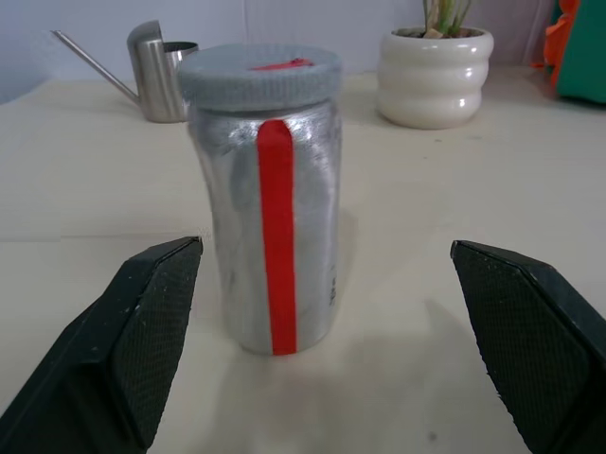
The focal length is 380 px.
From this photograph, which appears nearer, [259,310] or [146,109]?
[259,310]

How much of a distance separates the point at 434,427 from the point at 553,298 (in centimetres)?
7.3

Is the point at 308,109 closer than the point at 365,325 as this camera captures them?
Yes

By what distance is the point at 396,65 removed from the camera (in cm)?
35.2

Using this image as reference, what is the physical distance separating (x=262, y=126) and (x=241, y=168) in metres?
0.014

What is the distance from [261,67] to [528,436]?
105 millimetres

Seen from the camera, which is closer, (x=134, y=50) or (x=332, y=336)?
(x=332, y=336)

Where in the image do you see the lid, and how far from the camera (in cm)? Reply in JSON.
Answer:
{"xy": [258, 77], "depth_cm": 9.8}

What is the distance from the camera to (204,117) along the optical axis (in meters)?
0.107

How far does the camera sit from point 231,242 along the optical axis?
0.124 metres

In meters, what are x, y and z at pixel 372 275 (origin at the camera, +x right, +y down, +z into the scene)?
(0.033, 0.023, 0.181)

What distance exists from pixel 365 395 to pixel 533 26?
634 mm

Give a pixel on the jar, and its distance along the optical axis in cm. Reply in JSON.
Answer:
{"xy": [273, 228], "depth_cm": 11.6}

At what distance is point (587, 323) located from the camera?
6.2cm

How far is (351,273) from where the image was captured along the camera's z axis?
0.183 meters

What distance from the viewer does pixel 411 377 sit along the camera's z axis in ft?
0.442

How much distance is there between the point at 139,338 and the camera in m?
0.065

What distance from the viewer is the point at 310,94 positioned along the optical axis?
0.103 meters

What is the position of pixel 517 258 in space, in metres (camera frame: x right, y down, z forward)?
(0.047, 0.007, 0.081)
